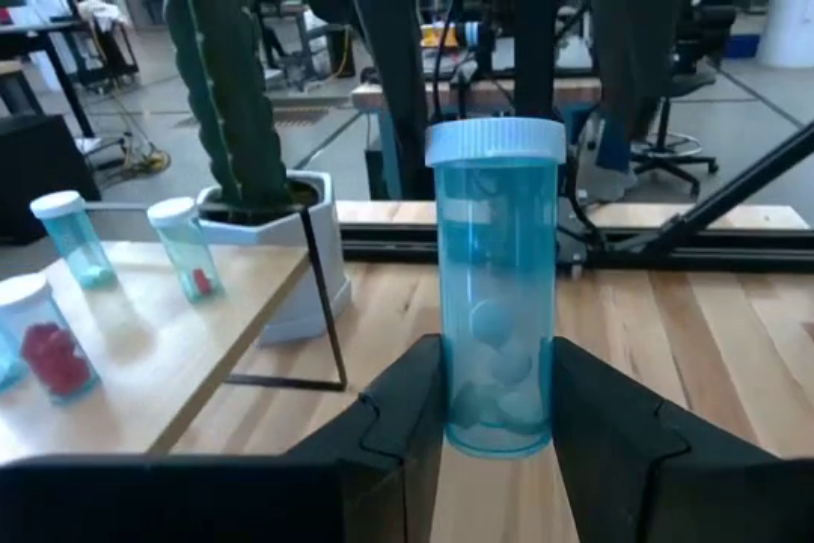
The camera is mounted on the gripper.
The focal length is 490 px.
<question>Where would the small bottle at (58, 208) land, top or bottom, once the image is given a quarter-turn counterclockwise?</question>
<answer>bottom</answer>
<question>If you stood facing the lens, would the small bottle at (58, 208) be on your right compared to the blue bottle at (496, 157)?</question>
<answer>yes</answer>
<question>If you set aside whichever of the blue bottle at (496, 157) and the small bottle at (58, 208) is farther from the camera, is the blue bottle at (496, 157) what remains?</question>
<answer>yes</answer>
